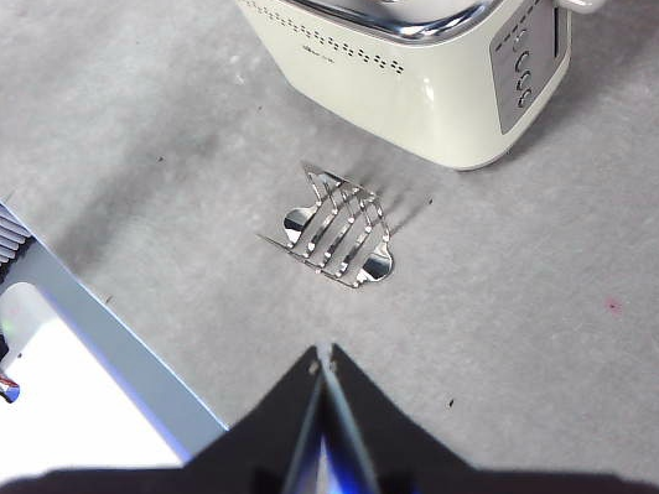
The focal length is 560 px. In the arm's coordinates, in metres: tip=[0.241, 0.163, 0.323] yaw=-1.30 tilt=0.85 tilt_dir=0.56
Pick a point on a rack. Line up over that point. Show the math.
Rack: at (340, 229)
Where the gripper would land: (456, 475)
Error right in the image ≈ -0.082 m
Error up in the image ≈ 0.202 m
Image right, in the arm's axes = (cos(yaw), sin(yaw)) = (cos(-1.30), sin(-1.30)) = (0.267, -0.964)
Image up, in the arm's axes = (-sin(yaw), cos(yaw)) = (0.964, 0.267)
Move = error right × image right + error up × image up = -0.082 × (0.267, -0.964) + 0.202 × (0.964, 0.267) = (0.173, 0.133) m
New position = tip + move = (0.241, 0.163) + (0.173, 0.133) = (0.414, 0.296) m
Length of the move = √(0.173² + 0.133²) = 0.218 m
Already lined up (within 0.02 m)? 0.218 ≥ 0.02, so no
